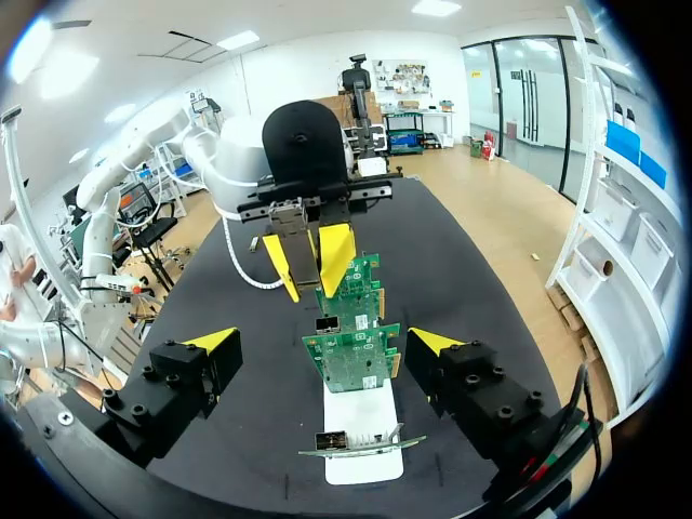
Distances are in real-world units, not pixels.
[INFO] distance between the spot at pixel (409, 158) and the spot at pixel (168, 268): 3.60 metres
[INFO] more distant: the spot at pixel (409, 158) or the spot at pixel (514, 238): the spot at pixel (409, 158)
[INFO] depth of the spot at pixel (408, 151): 3.35 metres
